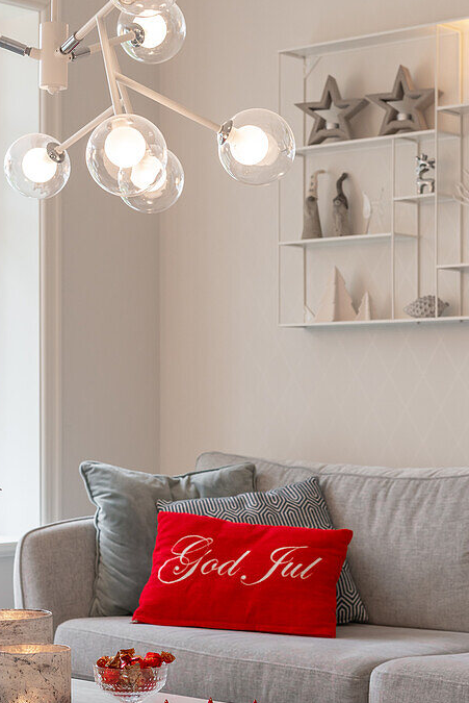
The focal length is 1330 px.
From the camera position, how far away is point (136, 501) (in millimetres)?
3973

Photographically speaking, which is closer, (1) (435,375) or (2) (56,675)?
(2) (56,675)

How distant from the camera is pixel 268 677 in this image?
10.6 ft

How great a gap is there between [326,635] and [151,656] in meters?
1.33

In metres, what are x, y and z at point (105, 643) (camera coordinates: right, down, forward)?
(-0.35, 0.79, 3.57)

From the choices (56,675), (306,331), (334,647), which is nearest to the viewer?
(56,675)

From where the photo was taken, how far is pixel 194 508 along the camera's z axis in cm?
390

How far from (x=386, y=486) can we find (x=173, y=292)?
146cm

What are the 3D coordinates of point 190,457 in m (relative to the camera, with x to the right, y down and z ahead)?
(-0.16, 0.40, 4.98)

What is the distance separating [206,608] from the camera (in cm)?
362

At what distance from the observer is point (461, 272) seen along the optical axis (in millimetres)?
4219

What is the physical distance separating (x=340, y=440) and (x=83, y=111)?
1.52 metres

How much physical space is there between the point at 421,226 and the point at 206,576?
1.39 metres

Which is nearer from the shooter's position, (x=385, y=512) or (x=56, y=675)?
(x=56, y=675)

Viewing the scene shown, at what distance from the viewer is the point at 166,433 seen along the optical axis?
5.06 metres

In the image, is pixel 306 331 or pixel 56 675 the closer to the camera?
pixel 56 675

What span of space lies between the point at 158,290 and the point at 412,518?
168 centimetres

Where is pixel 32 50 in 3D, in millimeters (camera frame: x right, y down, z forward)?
(-403, -600, 2660)

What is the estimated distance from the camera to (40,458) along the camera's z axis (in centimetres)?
466

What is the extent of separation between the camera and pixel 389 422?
173 inches

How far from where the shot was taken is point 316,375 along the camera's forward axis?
15.1 feet

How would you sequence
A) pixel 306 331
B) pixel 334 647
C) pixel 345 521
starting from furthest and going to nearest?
1. pixel 306 331
2. pixel 345 521
3. pixel 334 647

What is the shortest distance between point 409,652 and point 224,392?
1.78 m
